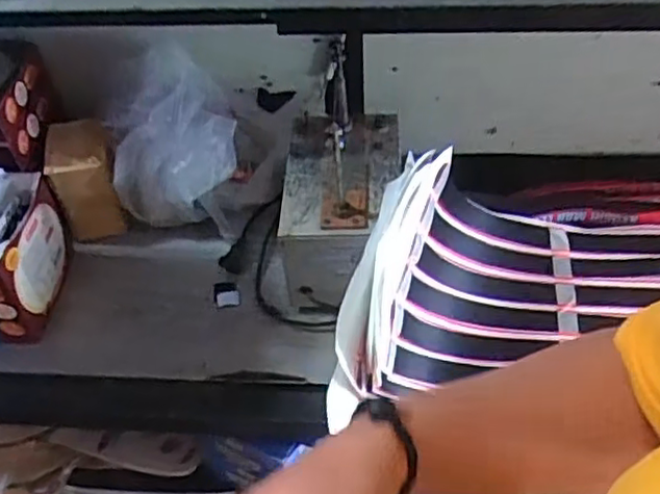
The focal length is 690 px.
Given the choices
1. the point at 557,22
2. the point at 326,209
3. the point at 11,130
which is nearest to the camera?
the point at 557,22

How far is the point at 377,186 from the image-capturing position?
67.4 cm

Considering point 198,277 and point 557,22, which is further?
point 198,277

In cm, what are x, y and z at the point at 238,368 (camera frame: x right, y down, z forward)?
(-9.0, 12.0, 68.5)

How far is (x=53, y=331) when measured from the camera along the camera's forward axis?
738 mm

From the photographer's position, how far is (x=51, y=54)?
0.755 m

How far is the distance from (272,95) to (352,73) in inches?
5.64

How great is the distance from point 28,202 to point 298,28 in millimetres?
354

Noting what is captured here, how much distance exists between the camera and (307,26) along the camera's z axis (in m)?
0.605

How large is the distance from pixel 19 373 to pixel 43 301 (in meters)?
0.077

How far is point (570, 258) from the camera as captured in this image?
742 mm

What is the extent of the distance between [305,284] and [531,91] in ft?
1.110

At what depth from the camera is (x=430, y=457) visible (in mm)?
349

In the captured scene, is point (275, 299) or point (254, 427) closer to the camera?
point (254, 427)

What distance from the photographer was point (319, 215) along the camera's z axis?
0.654m

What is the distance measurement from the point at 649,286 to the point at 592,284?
5.5 centimetres

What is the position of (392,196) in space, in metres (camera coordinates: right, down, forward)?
(0.053, -0.043, 0.583)

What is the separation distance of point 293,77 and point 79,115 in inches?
9.80

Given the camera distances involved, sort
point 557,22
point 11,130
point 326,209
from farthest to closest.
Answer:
point 11,130
point 326,209
point 557,22

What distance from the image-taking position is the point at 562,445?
37.6 centimetres

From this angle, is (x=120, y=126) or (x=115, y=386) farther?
(x=120, y=126)

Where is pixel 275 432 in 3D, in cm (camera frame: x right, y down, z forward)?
(-5.3, 18.0, 67.5)

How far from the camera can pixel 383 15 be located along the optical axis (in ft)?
1.932
